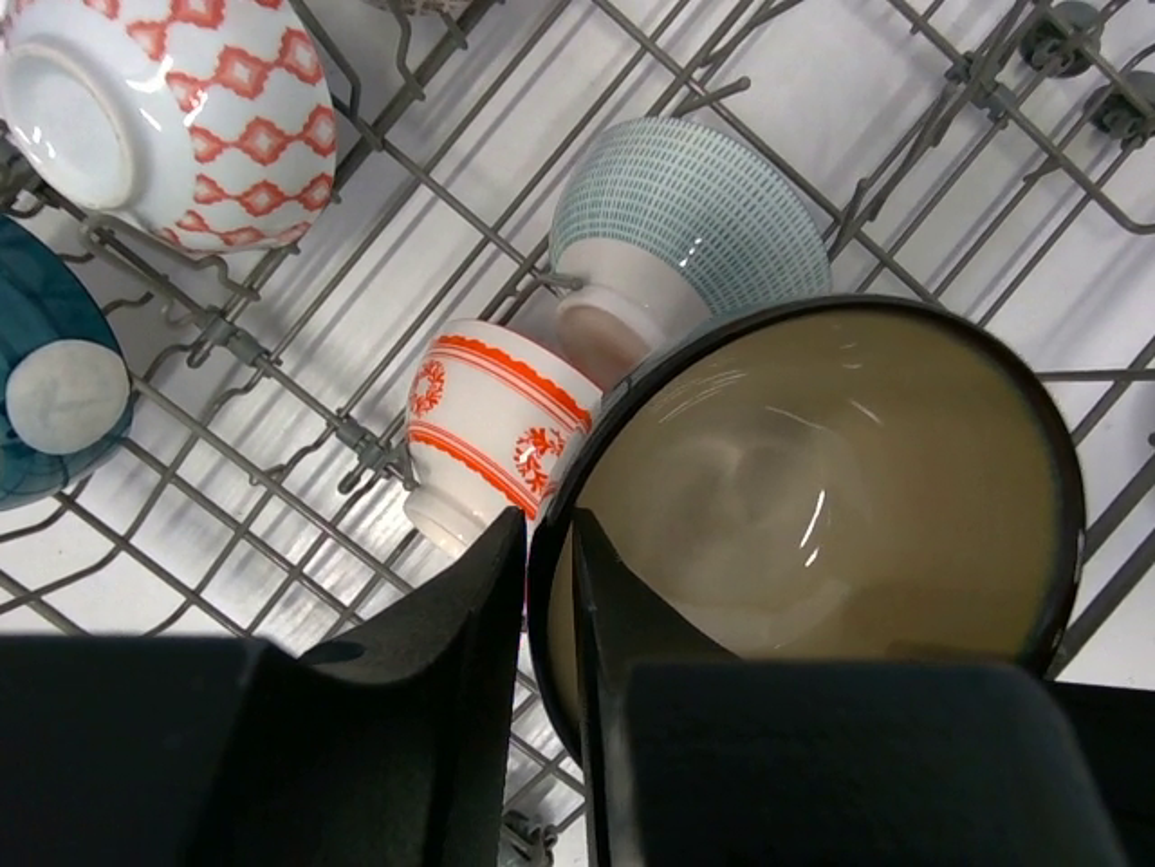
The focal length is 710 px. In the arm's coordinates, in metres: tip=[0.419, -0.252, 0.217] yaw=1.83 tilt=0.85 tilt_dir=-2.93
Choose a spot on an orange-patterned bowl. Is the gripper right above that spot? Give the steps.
Orange-patterned bowl: pixel (498, 405)
Where the gripper would land: (546, 522)
Error right in the picture ≈ -0.015 m
Error up in the picture ≈ 0.025 m
Picture right, in the arm's axes = (cos(yaw), sin(yaw)) = (cos(1.83), sin(1.83)) = (-0.256, 0.967)
Picture up, in the arm's axes = (-sin(yaw), cos(yaw)) = (-0.967, -0.256)
Move = error right * picture right + error up * picture up = -0.015 * (-0.256, 0.967) + 0.025 * (-0.967, -0.256) = (-0.020, -0.021) m
Target = tip + move = (0.419, -0.252) + (-0.020, -0.021) = (0.399, -0.273) m
Distance to move = sqrt((-0.020)^2 + (-0.021)^2) = 0.029 m
Lined up (within 0.02 m)? 0.029 >= 0.02, so no
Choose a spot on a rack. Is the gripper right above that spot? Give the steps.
Rack: pixel (695, 55)
Where the gripper would land: (546, 522)
Error right in the picture ≈ 0.065 m
Error up in the picture ≈ 0.181 m
Picture right, in the arm's axes = (cos(yaw), sin(yaw)) = (cos(1.83), sin(1.83)) = (-0.256, 0.967)
Picture up, in the arm's axes = (-sin(yaw), cos(yaw)) = (-0.967, -0.256)
Move = error right * picture right + error up * picture up = 0.065 * (-0.256, 0.967) + 0.181 * (-0.967, -0.256) = (-0.192, 0.017) m
Target = tip + move = (0.419, -0.252) + (-0.192, 0.017) = (0.227, -0.235) m
Distance to move = sqrt((-0.192)^2 + 0.017^2) = 0.193 m
Lined up (within 0.02 m)? 0.193 >= 0.02, so no
